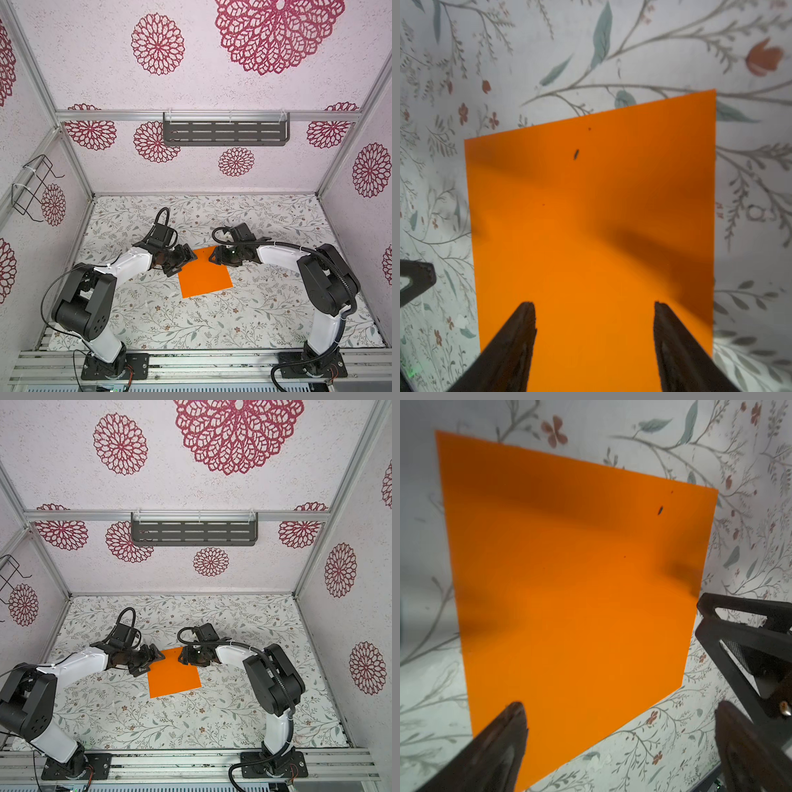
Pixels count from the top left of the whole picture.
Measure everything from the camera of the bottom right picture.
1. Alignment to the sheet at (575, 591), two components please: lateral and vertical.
2.7 centimetres left, 2.0 centimetres up
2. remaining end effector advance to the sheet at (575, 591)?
About 6.1 centimetres
